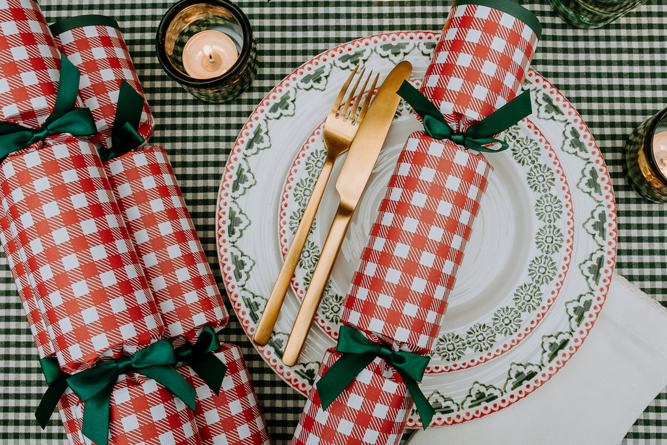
What is the distance between the camera and the lit tea light candle @ [209, 55]? A rough figure will do. -> 15 in
What is the distance between the camera and the gold butter knife @ [350, 200]? A rough figure will do. -> 14 in
What is the distance between the camera and the green satin ribbon bow @ [474, 130]? A rough figure will do. -> 12 in
What is the distance between the camera and the gold fork @ [335, 147]? A rough figure will do. -> 14 in
What is the distance between the camera and the white dinner plate @ [505, 248]? A rough figure will do. -> 14 in
What is the distance between the camera and the spot at [404, 281]? A rough figure will do. -> 12 in
